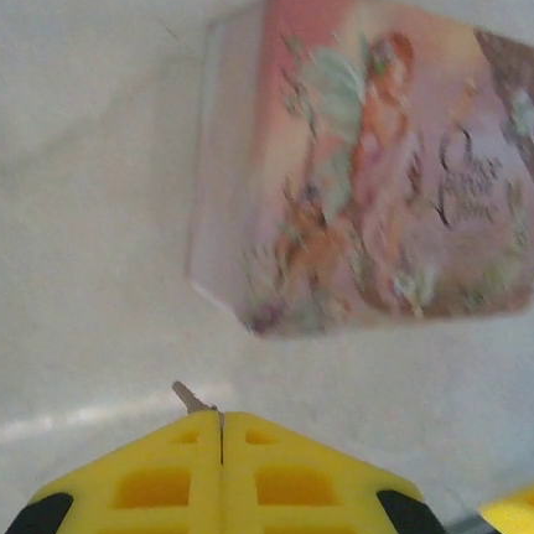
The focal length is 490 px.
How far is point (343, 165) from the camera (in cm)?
25.4
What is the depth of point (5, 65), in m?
0.253
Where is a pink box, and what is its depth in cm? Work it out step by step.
Location: (380, 191)
Edge pixels: (337, 330), (405, 5)
Size in pixels = sqrt((405 - 337)**2 + (330 - 5)**2) = 332 px
Actual size ~ 17.7 cm
Distance from the camera = focal length * actual size / size in pixels = 490 * 17.7 / 332 = 26.1 cm
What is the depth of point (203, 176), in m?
0.302
